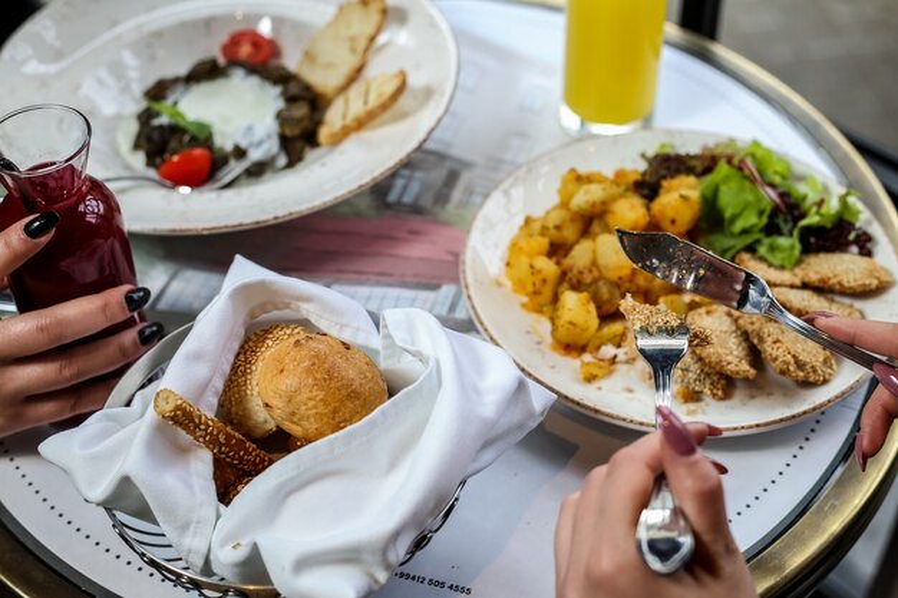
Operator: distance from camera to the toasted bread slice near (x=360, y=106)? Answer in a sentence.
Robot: It's roughly 41.1 inches from the lens.
